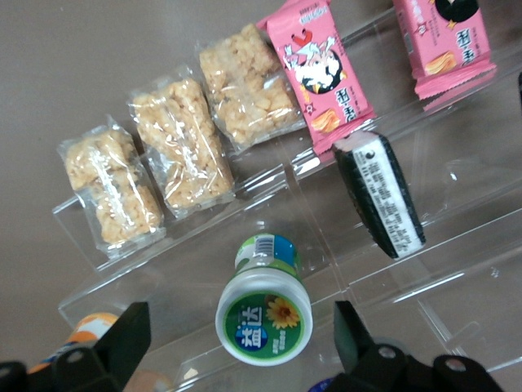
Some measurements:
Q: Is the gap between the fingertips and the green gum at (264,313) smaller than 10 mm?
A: No.
